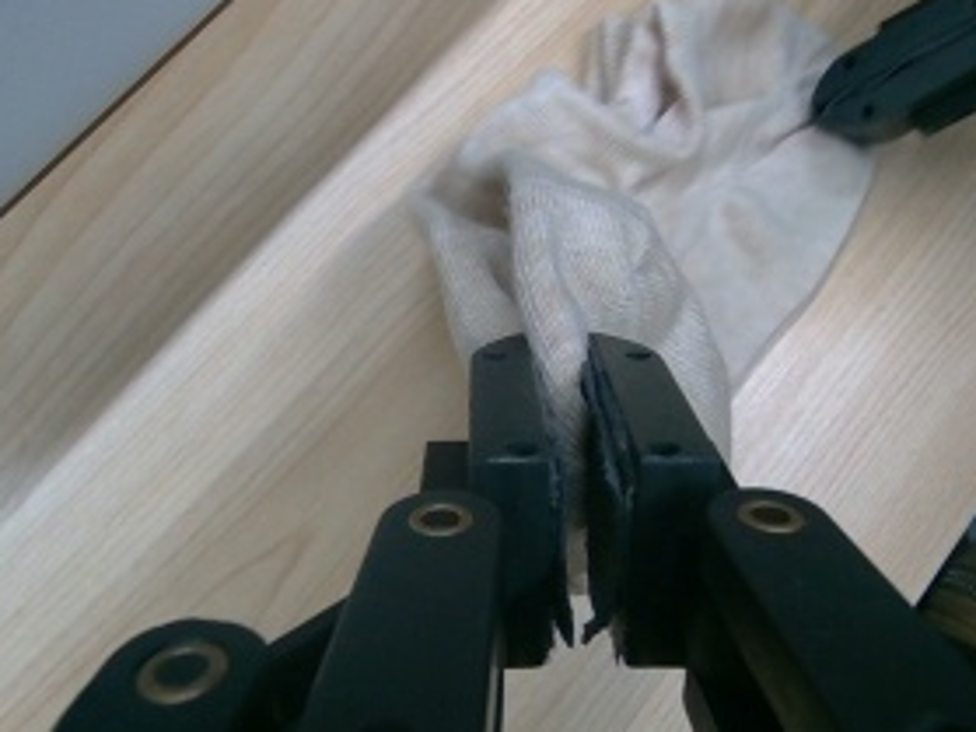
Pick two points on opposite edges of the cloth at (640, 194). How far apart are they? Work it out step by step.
Physical span ~ 8.2 cm
Edges: (552, 76), (757, 351)
Span in pixels = sqrt((757 - 552)**2 + (351 - 76)**2) = 343 px
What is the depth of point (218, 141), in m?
0.173
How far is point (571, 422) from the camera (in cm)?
10.5
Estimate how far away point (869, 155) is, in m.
0.195
